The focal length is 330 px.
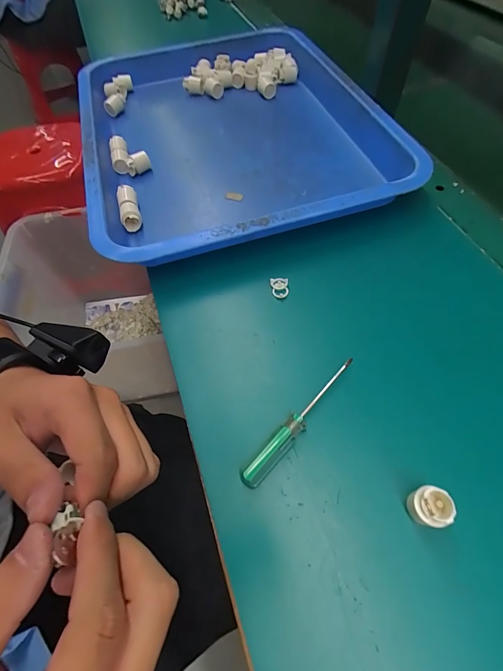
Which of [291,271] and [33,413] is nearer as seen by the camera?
[33,413]

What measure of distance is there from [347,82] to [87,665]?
558 millimetres

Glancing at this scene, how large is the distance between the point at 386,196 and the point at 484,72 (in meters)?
0.842

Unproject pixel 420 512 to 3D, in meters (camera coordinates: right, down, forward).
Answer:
(0.099, 0.103, 0.194)

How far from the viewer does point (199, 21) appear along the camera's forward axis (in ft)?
2.287

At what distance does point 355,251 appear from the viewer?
0.337 m

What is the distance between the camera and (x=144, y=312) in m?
1.112

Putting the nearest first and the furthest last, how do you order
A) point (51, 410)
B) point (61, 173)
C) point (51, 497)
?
1. point (51, 497)
2. point (51, 410)
3. point (61, 173)

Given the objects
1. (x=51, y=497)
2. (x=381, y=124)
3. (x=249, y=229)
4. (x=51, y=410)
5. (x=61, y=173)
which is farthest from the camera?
(x=61, y=173)

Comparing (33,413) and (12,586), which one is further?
(33,413)

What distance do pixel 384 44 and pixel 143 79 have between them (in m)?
0.386

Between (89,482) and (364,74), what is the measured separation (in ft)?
2.240

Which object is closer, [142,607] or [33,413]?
[142,607]

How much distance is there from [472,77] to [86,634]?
1.203 m

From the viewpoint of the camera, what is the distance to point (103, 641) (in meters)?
0.118

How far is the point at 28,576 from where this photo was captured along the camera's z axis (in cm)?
12.8

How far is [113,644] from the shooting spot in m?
0.120

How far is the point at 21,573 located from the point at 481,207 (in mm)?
452

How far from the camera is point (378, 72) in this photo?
0.523 meters

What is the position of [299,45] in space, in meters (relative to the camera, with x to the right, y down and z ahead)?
(0.074, -0.443, 0.509)

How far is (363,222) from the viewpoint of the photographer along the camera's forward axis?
34.6 centimetres

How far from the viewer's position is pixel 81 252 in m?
0.978

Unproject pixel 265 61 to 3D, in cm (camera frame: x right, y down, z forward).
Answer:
(2.1, -41.6, 50.4)
